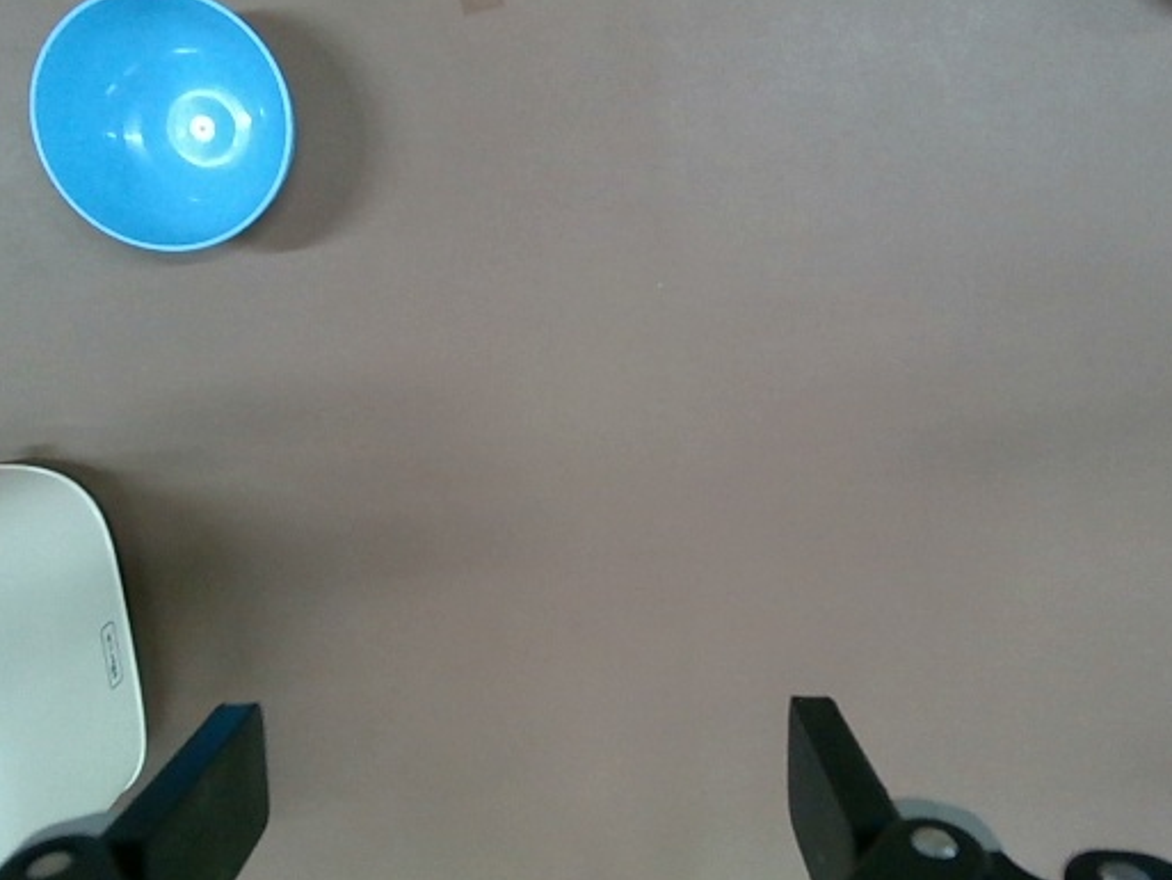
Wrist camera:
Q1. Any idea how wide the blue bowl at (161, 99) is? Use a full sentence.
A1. For the blue bowl at (161, 99), the width is 135mm.

